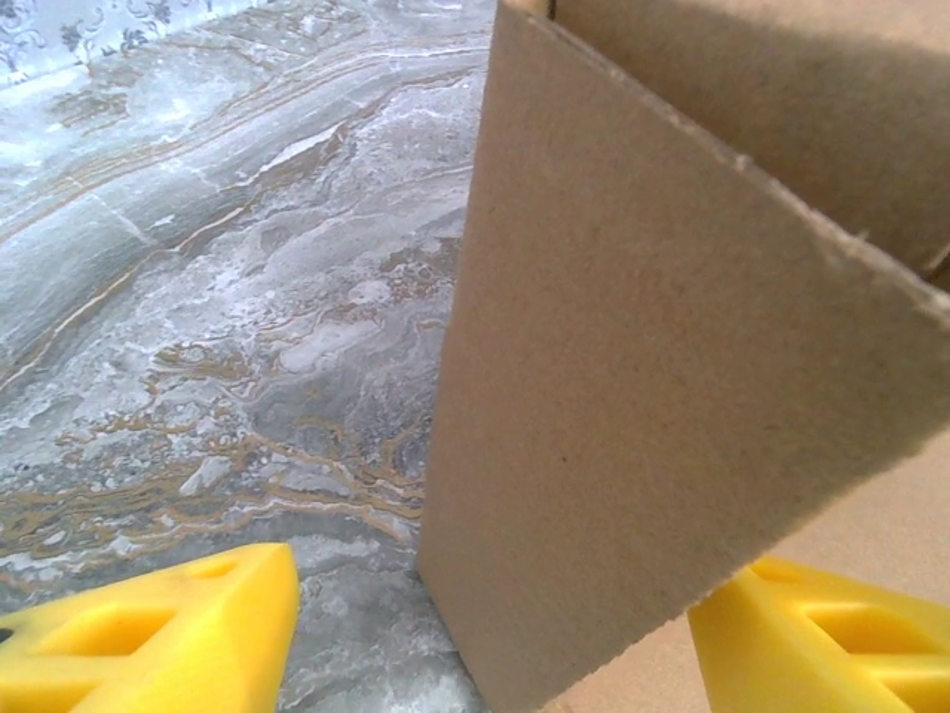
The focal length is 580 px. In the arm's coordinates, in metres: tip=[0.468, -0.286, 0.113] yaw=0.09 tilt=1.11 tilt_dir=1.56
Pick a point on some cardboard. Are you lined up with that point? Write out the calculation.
Cardboard: at (685, 363)
Spot straight below the gripper: (426, 674)
Error right in the image ≈ 0.009 m
Error up in the image ≈ 0.006 m
Image right, in the arm's axes = (cos(yaw), sin(yaw)) = (cos(0.09), sin(0.09)) = (0.996, 0.090)
Image up, in the arm's axes = (-sin(yaw), cos(yaw)) = (-0.090, 0.996)
Move = error right × image right + error up × image up = 0.009 × (0.996, 0.090) + 0.006 × (-0.090, 0.996) = (0.008, 0.007) m
Goal = tip + move = (0.468, -0.286) + (0.008, 0.007) = (0.476, -0.279) m
Distance to move = √(0.008² + 0.007²) = 0.011 m
Lined up (within 0.02 m)? 0.011 < 0.02, so yes
